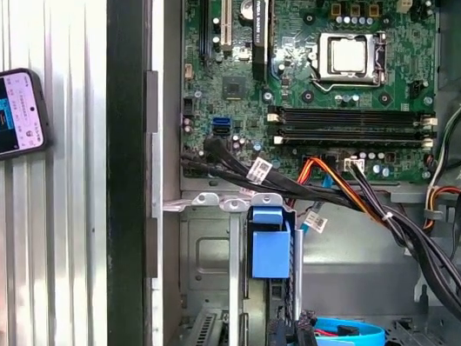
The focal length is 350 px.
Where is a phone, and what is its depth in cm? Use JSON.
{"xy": [12, 112], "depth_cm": 32.3}
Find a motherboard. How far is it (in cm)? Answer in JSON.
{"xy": [338, 83], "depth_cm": 33.0}
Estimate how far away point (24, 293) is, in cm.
34.3
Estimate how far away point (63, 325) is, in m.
0.346
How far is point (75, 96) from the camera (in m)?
0.338
